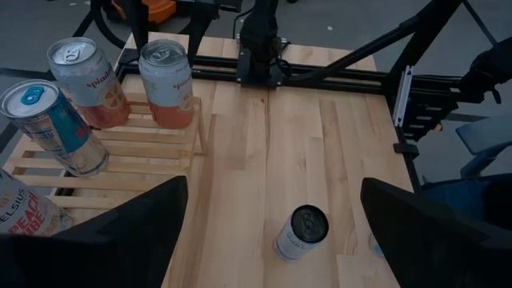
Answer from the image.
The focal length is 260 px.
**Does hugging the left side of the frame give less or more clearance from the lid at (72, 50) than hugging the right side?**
less

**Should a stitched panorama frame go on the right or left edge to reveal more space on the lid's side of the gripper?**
left

